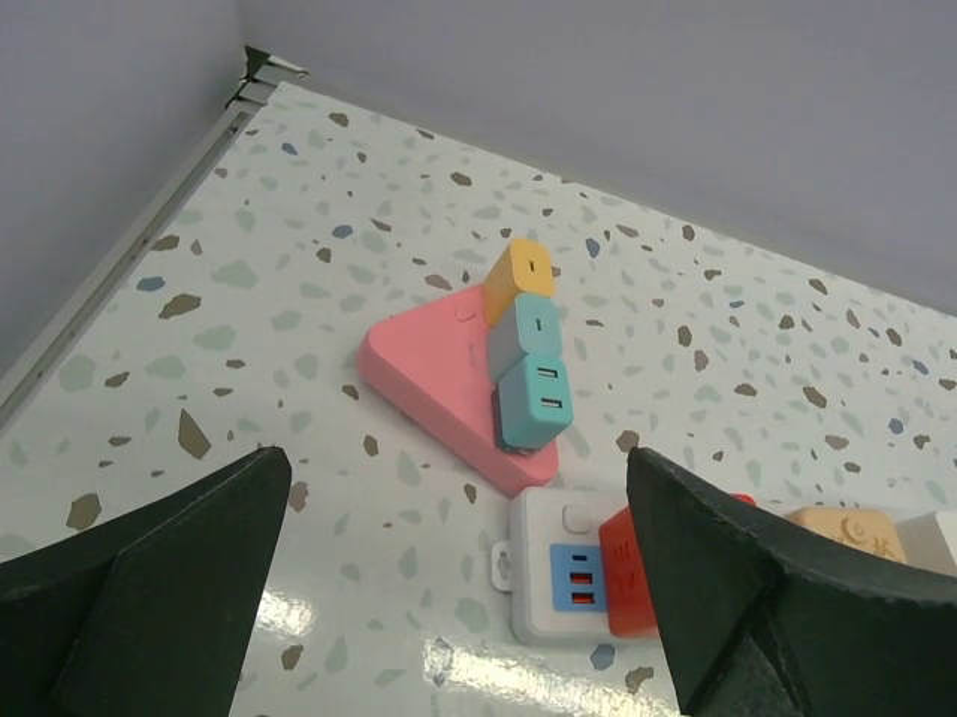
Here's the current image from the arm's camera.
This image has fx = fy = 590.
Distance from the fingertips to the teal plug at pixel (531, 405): 14.9cm.
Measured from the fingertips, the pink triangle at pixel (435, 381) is 18.4cm away.
